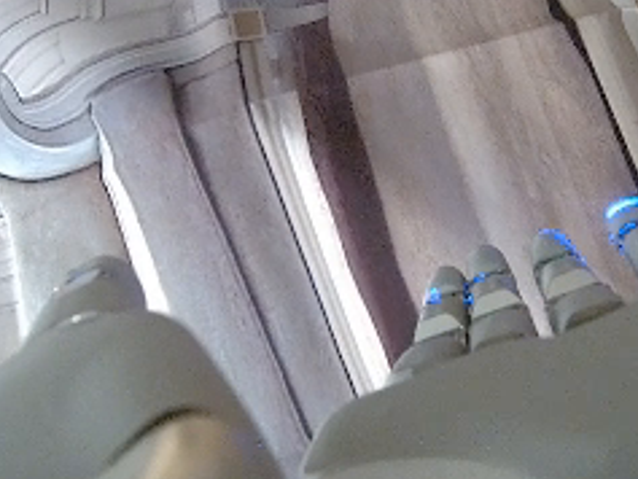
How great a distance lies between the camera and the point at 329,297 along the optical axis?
1.341ft

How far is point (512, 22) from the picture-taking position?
40.8cm

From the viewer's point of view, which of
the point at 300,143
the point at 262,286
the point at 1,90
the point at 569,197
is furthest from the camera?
the point at 1,90

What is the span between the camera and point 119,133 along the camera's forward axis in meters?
0.45

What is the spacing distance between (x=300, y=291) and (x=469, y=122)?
0.515 ft

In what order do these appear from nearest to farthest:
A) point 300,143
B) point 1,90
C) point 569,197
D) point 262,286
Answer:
point 569,197 < point 300,143 < point 262,286 < point 1,90

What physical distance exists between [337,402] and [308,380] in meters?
0.03

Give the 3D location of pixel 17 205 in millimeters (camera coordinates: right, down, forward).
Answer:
(-261, -30, 567)

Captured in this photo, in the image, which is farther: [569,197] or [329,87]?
[329,87]

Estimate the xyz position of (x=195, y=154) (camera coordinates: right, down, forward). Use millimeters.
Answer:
(-83, -55, 423)

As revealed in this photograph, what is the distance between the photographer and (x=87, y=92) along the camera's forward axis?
455 mm

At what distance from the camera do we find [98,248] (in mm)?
523

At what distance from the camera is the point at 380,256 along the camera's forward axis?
0.38 m

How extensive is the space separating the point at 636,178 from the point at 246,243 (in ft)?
0.87

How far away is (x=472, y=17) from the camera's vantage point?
16.27 inches

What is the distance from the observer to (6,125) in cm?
54.3

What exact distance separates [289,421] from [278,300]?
0.08m

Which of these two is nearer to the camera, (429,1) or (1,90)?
(429,1)

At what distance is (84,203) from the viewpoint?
519 mm

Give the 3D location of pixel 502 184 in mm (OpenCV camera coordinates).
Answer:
(120, -33, 373)

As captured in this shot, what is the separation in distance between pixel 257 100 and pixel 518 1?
20.1 centimetres

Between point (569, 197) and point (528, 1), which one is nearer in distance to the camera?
point (569, 197)

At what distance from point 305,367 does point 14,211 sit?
0.32m
